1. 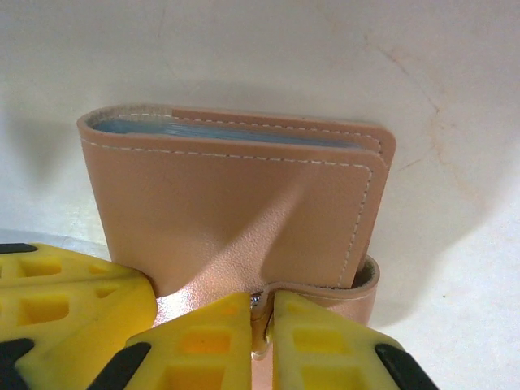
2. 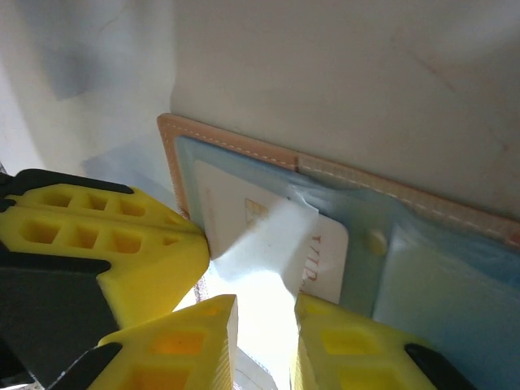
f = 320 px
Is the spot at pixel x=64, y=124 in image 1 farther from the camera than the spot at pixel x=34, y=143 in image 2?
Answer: no
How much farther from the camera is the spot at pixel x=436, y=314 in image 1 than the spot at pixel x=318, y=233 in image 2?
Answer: 3.0 centimeters
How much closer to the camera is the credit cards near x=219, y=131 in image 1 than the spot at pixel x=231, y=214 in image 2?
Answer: 2.1 centimeters
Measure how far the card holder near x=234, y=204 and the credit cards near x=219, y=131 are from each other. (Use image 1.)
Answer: approximately 1.9 centimeters
